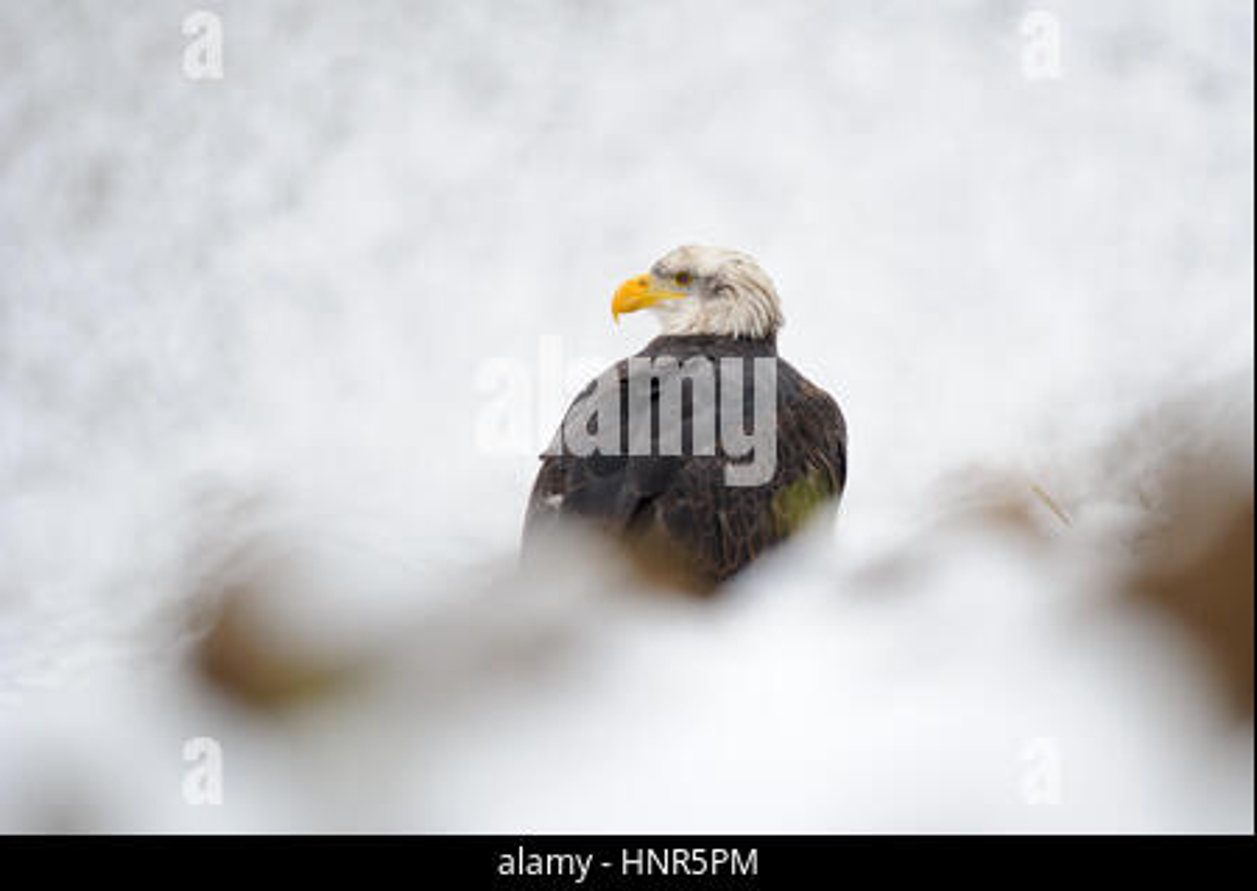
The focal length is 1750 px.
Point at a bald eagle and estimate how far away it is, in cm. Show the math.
Position in the image: (696, 428)
Edges: (649, 562), (755, 263)
Span in pixels = sqrt((755 - 649)^2 + (562 - 263)^2) = 317 px
Physical span ≈ 26.0 cm
Distance = focal length * physical span / span in pixels = 1750 * 26.0 / 317 = 143.5 cm
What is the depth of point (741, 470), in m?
1.404
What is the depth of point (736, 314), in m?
1.760
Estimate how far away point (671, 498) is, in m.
1.362
